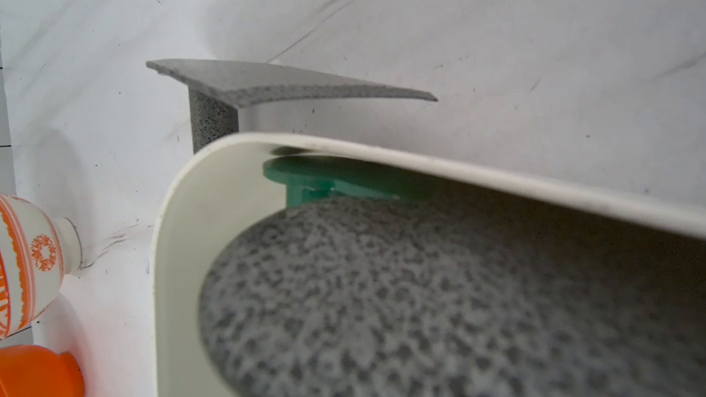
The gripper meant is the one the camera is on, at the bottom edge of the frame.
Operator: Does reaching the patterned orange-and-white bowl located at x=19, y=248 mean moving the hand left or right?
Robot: Left.
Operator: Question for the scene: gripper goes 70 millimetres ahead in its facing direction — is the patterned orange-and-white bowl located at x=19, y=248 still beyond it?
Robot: Yes.
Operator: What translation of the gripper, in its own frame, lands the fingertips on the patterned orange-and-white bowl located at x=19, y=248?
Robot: Left: 255 millimetres, down: 64 millimetres, forward: 148 millimetres.
